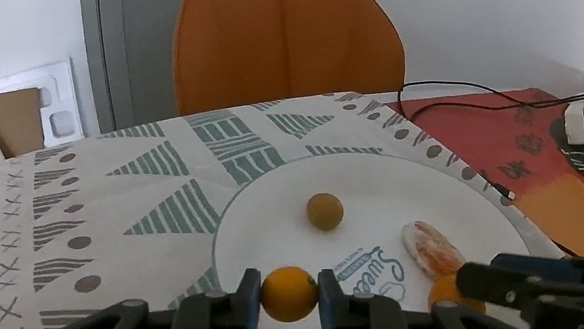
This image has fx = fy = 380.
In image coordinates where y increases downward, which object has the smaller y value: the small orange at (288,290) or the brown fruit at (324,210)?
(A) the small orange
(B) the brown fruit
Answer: B
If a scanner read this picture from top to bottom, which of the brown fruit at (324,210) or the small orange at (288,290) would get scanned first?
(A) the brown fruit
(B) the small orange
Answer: A
